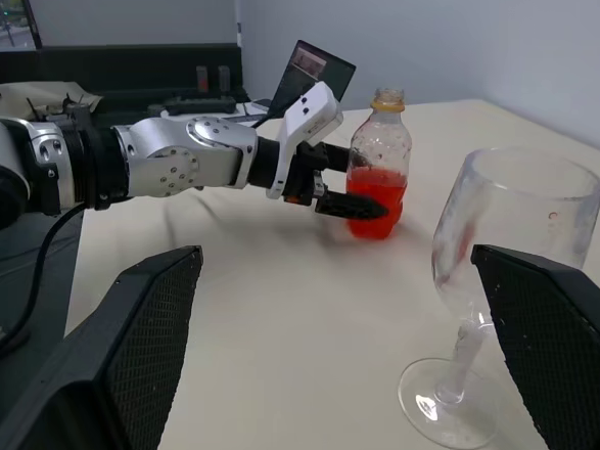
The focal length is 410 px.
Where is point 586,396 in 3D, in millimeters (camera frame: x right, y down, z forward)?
(46, 28, 65)

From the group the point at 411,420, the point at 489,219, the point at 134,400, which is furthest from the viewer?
the point at 411,420

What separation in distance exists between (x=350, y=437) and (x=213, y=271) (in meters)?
0.188

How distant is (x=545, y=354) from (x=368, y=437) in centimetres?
21.0

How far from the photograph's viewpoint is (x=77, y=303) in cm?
33.2

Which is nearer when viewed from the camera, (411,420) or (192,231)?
(411,420)

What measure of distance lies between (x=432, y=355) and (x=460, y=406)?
42mm

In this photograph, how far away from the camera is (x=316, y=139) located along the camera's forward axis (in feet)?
1.136

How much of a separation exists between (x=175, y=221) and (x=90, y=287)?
120 mm

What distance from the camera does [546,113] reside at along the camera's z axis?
72.7cm

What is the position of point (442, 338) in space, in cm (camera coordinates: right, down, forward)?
(11.3, 9.0, 32.3)

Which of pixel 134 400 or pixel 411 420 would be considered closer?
pixel 134 400

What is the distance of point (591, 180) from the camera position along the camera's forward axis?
184 millimetres

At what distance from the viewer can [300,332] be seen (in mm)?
322

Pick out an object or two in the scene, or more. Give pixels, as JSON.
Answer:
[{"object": "glass", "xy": [461, 254]}]

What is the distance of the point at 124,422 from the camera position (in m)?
0.060

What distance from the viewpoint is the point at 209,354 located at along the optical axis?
0.987ft

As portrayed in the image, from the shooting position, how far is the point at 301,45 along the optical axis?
1.058 metres
